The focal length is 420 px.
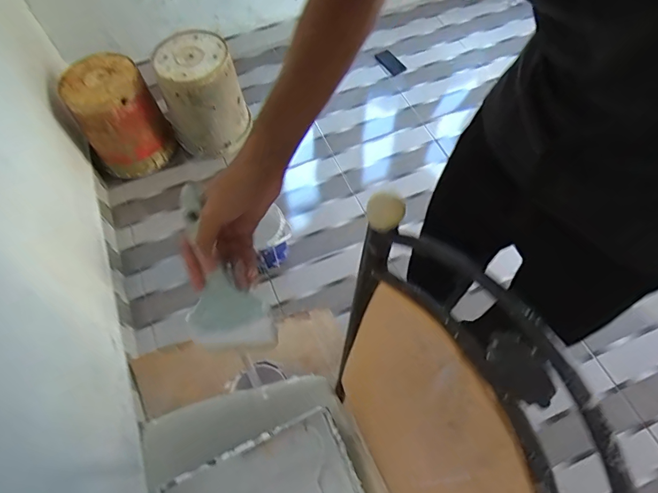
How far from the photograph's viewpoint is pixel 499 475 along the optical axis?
400mm

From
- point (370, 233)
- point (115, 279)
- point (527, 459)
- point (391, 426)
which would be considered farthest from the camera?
point (115, 279)

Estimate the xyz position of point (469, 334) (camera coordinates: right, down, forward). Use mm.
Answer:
(137, 86, 418)

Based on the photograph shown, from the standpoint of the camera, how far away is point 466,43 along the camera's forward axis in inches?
82.25

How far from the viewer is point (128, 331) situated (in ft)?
4.23

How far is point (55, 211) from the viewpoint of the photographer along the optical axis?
60.18 inches

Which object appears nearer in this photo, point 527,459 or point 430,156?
point 527,459

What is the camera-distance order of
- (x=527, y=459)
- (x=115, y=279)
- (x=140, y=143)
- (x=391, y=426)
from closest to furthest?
1. (x=527, y=459)
2. (x=391, y=426)
3. (x=115, y=279)
4. (x=140, y=143)

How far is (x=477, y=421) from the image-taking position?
40.5 centimetres

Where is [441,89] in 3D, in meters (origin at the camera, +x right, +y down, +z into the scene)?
(0.519, -0.739, 1.954)

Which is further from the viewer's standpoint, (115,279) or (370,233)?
(115,279)

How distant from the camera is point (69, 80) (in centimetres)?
139.8

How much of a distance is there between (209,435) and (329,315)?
71.2cm

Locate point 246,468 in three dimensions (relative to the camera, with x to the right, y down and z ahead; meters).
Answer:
(-0.143, 0.380, 0.721)

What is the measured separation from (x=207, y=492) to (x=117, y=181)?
1359 millimetres

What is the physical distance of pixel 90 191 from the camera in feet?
5.37

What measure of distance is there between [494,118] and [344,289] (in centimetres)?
89.0

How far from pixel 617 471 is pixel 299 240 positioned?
124.2cm

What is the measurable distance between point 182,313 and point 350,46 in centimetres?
119.1

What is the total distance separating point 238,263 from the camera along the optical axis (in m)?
0.45

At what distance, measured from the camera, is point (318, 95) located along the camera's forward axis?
430 mm

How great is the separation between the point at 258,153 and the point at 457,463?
0.37 metres

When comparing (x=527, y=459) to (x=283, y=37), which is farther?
(x=283, y=37)
